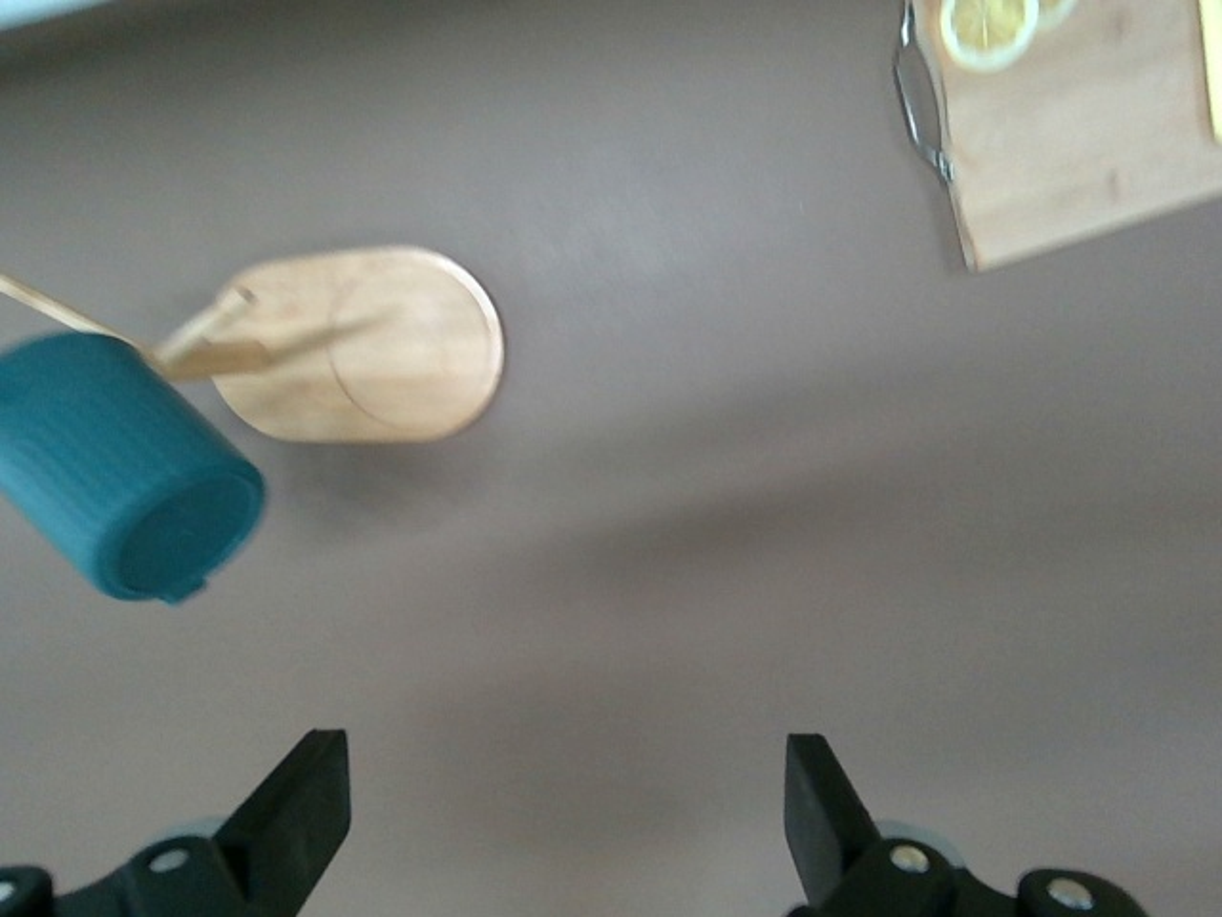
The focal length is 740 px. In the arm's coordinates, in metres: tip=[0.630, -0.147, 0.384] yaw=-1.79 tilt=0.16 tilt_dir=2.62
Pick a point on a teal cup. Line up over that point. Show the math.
Teal cup: pixel (128, 482)
Spot straight below the gripper: (628, 424)
Error right in the picture ≈ -0.195 m
Error up in the picture ≈ 0.024 m (measured in the arm's xy plane; from this camera angle, the point appears below the landing spot)
Picture right, in the arm's axes = (cos(yaw), sin(yaw)) = (cos(-1.79), sin(-1.79)) = (-0.217, -0.976)
Picture up, in the arm's axes = (-sin(yaw), cos(yaw)) = (0.976, -0.217)
Move = error right · picture right + error up · picture up = -0.195 · (-0.217, -0.976) + 0.024 · (0.976, -0.217) = (0.066, 0.185) m
Target = tip + move = (0.630, -0.147) + (0.066, 0.185) = (0.696, 0.038) m
Distance to move = √(0.066² + 0.185²) = 0.196 m
Lined up before the move (within 0.02 m)? 0.196 ≥ 0.02, so no
